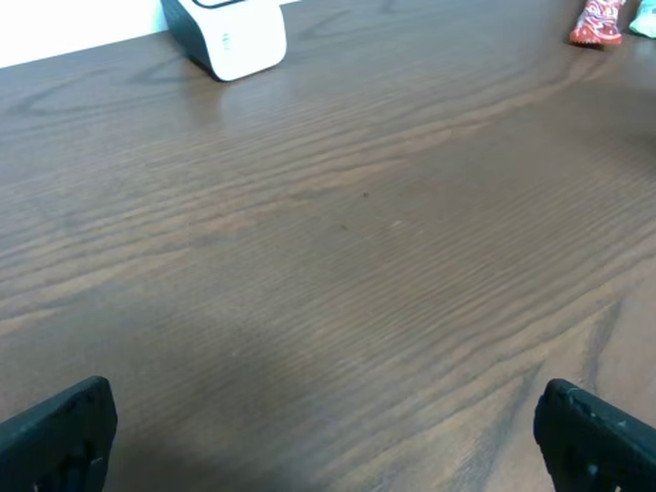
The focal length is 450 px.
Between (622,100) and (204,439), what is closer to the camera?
(204,439)

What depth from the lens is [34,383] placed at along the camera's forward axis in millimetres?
229

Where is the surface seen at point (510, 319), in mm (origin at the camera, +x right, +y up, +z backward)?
(109, -44, -266)

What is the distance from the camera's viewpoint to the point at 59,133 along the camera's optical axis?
14.86 inches

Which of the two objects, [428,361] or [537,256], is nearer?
[428,361]

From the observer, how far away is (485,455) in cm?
21.3

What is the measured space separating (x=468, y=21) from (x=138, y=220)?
0.489m

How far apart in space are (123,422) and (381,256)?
0.178m

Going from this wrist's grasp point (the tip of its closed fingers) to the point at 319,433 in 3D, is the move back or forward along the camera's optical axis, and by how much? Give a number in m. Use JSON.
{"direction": "forward", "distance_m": 0.122}

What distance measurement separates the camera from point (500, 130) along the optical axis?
40.1 cm

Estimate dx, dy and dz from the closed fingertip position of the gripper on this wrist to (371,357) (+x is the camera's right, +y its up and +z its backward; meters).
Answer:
(0.026, -0.028, -0.151)

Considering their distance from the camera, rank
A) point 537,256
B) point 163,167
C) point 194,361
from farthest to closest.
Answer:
point 163,167 → point 537,256 → point 194,361

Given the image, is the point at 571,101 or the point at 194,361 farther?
the point at 571,101

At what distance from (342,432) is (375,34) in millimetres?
468

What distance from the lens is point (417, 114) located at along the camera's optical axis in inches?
16.37

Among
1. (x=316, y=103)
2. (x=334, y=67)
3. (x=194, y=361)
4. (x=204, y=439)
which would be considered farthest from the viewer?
(x=334, y=67)

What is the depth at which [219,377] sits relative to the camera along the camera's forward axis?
0.235 m

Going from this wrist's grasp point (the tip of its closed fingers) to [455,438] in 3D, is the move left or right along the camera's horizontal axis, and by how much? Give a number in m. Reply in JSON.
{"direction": "right", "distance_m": 0.065}

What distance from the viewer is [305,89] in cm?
43.8

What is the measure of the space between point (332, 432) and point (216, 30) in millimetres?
362

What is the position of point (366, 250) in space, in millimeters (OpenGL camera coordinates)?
(26, -3, -299)

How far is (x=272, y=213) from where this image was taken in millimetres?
320

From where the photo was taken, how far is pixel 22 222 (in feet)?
1.005

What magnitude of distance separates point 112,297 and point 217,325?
2.73 inches

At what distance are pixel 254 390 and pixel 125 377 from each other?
0.229 feet

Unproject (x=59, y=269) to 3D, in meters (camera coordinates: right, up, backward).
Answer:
(-0.171, -0.015, -0.279)

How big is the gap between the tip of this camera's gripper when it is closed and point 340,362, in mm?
152
